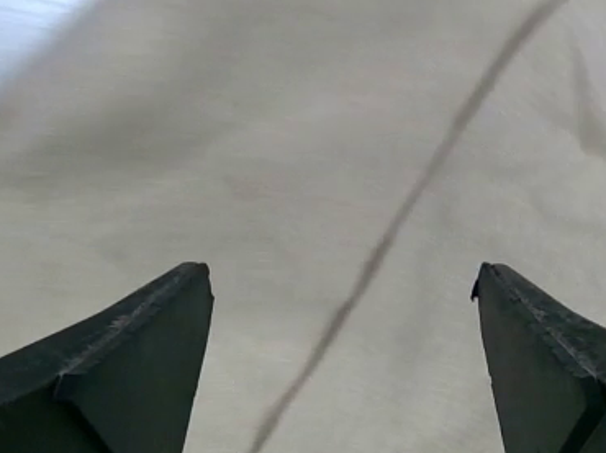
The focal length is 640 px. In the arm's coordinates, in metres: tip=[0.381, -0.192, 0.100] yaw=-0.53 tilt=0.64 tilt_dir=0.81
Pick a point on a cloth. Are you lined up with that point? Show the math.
Cloth: at (565, 41)
Where the gripper would land, going straight down: (312, 190)
Gap right in the picture: about 0.091 m
Gap up in the picture: about 0.051 m
Picture right, in the arm's axes = (cos(yaw), sin(yaw)) = (cos(-0.53), sin(-0.53)) = (0.863, -0.506)
Picture up, in the arm's axes = (-sin(yaw), cos(yaw)) = (0.506, 0.863)
Move = gap right * picture right + gap up * picture up = 0.091 * (0.863, -0.506) + 0.051 * (0.506, 0.863) = (0.104, -0.002) m
New position = tip + move = (0.381, -0.192) + (0.104, -0.002) = (0.485, -0.194) m
Distance to move = sqrt(0.104^2 + (-0.002)^2) = 0.104 m
Lined up (within 0.02 m)? 0.104 >= 0.02, so no
